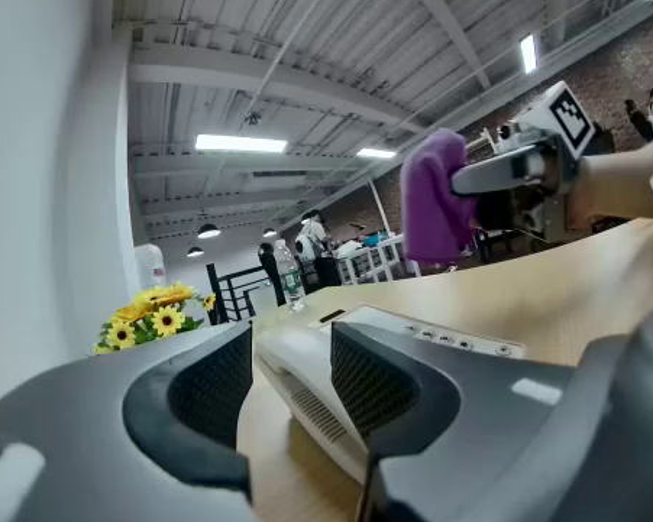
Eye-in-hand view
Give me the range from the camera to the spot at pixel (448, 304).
The spot at pixel (448, 304) sits about 36.0 cm away.

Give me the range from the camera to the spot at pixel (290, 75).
The spot at pixel (290, 75) sits about 174.9 cm away.

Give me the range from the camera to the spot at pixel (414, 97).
The spot at pixel (414, 97) sits about 293.6 cm away.

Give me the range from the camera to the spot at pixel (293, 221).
The spot at pixel (293, 221) sits about 442.9 cm away.

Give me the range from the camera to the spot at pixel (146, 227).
The spot at pixel (146, 227) sits about 365.8 cm away.

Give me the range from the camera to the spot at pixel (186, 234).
The spot at pixel (186, 234) sits about 409.7 cm away.

